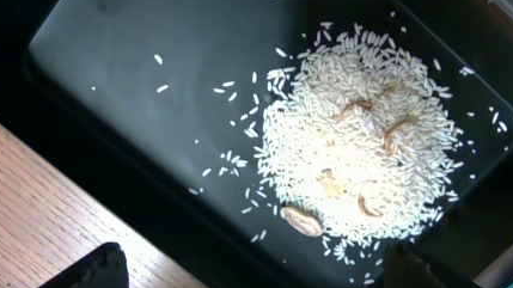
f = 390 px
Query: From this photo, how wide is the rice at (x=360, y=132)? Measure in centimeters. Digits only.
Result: 11
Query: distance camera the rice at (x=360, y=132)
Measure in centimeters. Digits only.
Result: 21
